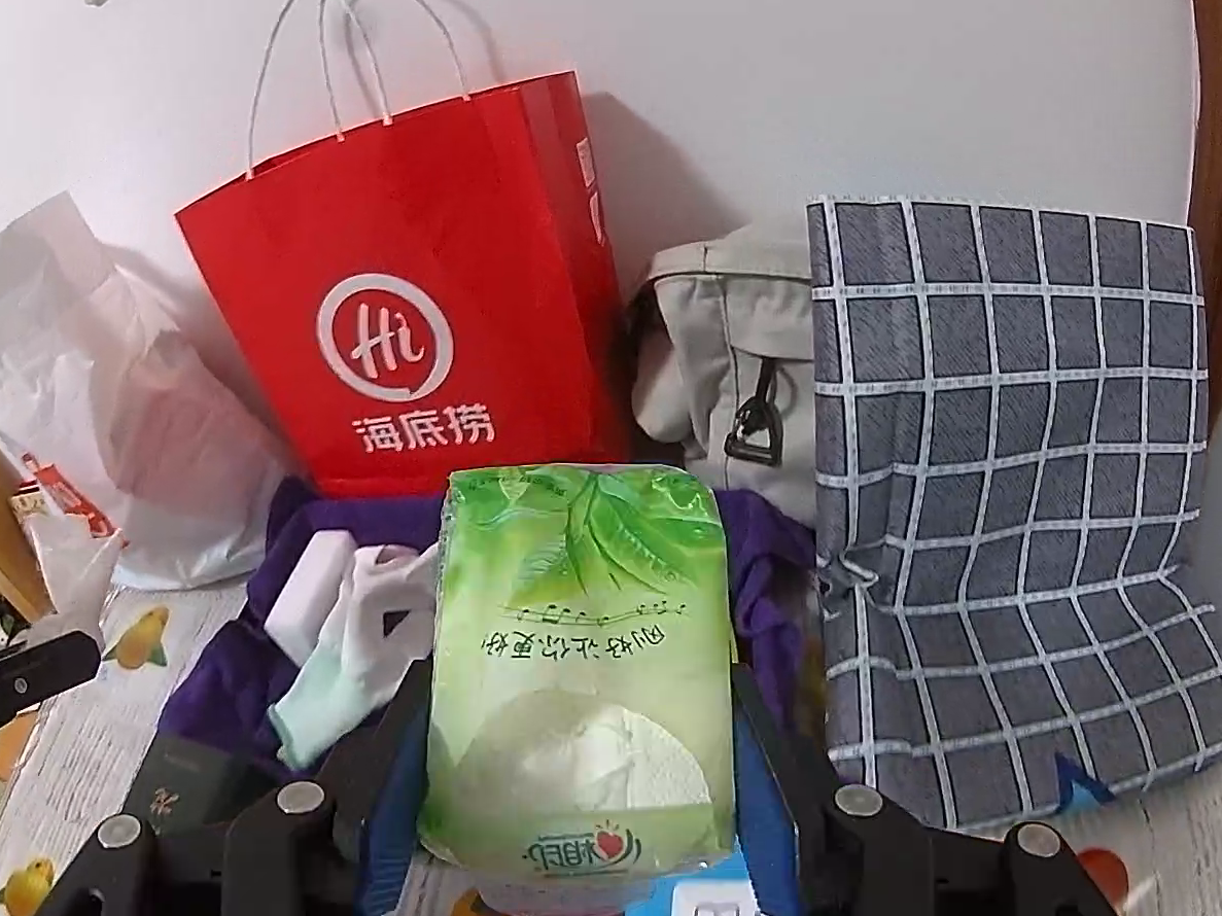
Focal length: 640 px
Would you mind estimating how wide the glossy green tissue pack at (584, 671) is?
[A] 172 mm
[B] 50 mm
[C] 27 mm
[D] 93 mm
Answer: B
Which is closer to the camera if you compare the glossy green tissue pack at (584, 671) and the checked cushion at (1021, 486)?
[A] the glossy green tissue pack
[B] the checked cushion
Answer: A
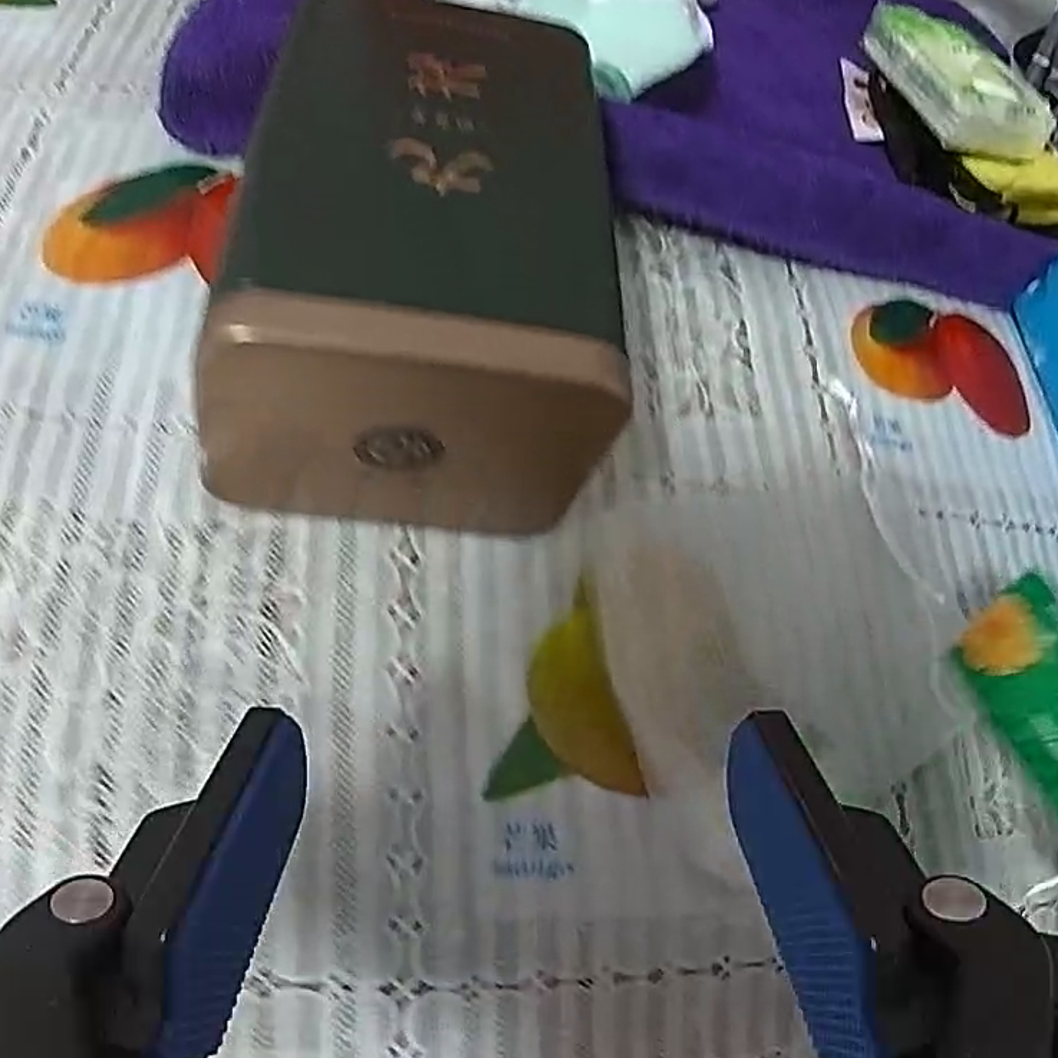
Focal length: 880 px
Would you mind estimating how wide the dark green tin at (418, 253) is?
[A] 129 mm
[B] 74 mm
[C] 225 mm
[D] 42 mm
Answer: B
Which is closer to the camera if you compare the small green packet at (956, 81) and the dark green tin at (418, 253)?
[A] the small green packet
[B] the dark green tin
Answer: B
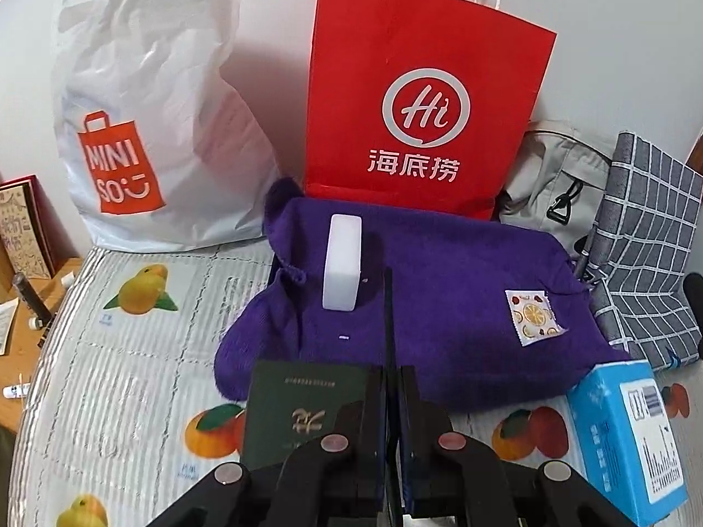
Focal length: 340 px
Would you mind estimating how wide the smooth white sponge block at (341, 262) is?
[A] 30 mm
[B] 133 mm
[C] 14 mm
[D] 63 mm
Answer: A
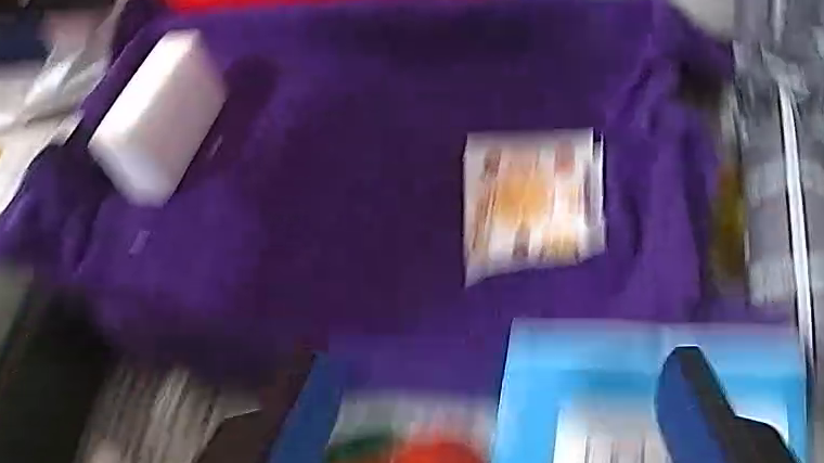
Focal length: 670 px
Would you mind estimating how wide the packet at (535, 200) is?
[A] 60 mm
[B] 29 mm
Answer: A
